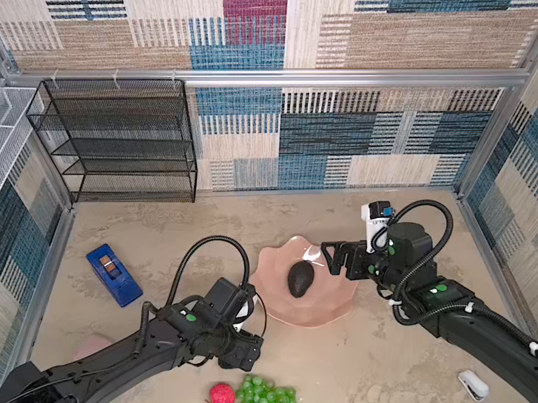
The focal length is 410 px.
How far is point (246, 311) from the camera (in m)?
0.694
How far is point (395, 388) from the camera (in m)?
0.870
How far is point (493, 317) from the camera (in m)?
0.552
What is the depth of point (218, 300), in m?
0.665
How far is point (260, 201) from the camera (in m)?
1.218
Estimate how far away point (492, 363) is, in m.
0.530
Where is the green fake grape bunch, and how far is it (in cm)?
(257, 396), 81.2 cm
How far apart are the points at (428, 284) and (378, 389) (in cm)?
34.0
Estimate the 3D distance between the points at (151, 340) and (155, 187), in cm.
76.8
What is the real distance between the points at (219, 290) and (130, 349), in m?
0.188
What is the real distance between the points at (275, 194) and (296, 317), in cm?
44.2
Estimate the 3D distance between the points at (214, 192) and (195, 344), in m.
0.730
